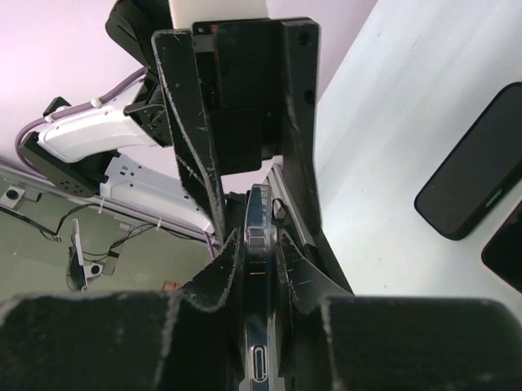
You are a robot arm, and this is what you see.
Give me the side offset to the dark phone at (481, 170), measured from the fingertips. Right 20.0 centimeters
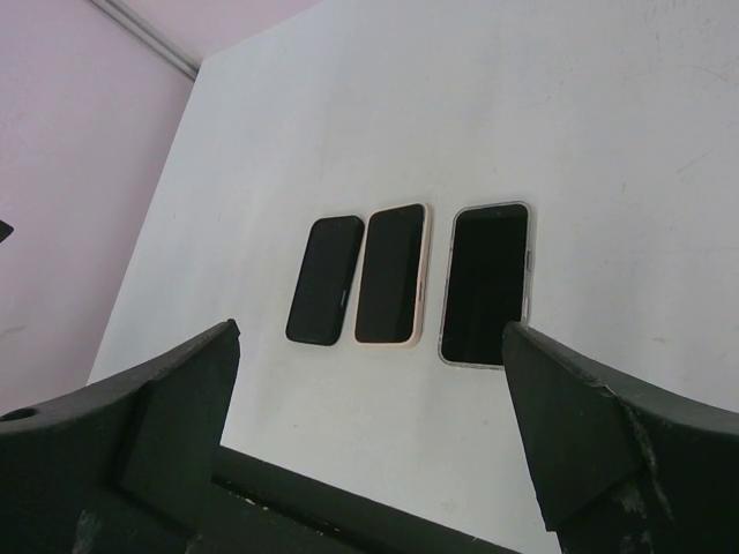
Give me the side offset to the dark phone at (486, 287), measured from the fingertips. Right 9.8 centimeters
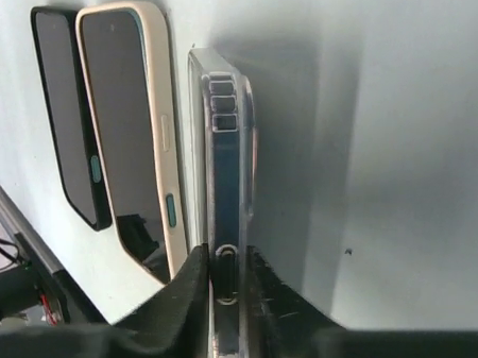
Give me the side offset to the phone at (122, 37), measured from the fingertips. Left 5.0 centimeters
